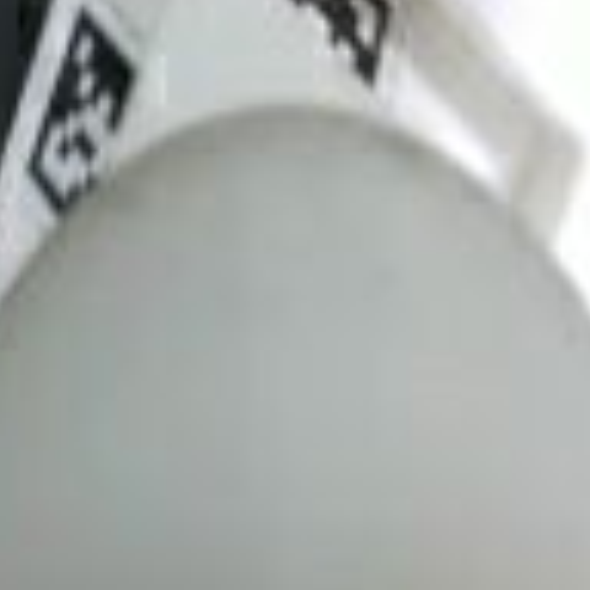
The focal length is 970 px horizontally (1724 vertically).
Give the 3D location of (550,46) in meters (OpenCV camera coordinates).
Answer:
(0.044, -0.024, 0.172)

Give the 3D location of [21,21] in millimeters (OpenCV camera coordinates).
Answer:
(-52, -29, 183)

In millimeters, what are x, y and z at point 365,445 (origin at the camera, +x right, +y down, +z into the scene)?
(5, 6, 69)

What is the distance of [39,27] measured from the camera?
18.3cm

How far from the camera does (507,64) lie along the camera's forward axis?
0.17 meters

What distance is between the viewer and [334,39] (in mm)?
181

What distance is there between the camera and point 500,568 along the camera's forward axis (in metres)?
0.07

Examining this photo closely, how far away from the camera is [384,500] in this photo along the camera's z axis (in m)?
0.07

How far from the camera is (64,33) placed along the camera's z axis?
0.566ft

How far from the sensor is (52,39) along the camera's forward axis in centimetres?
17.3

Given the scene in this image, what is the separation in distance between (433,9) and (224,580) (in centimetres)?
13.0

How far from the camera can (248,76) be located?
128 mm

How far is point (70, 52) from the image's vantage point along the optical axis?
17.2 centimetres
